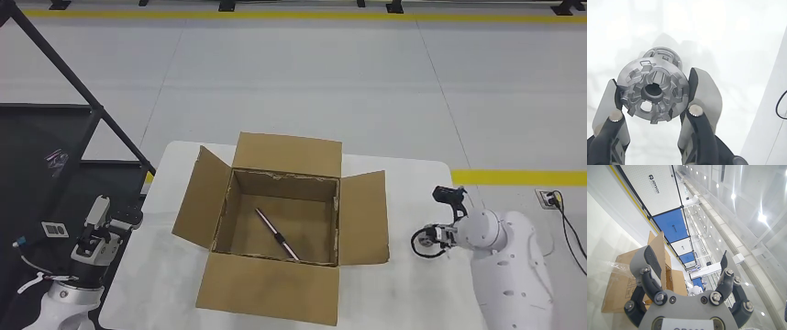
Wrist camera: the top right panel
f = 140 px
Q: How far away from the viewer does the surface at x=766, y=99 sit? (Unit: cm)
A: 86.9cm.
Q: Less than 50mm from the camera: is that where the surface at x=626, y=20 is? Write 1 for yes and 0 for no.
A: 0
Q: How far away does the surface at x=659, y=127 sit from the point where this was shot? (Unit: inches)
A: Looks like 8.1in.
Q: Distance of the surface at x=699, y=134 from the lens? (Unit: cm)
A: Its depth is about 7.3cm.
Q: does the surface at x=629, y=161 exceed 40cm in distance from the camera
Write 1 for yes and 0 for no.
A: 0
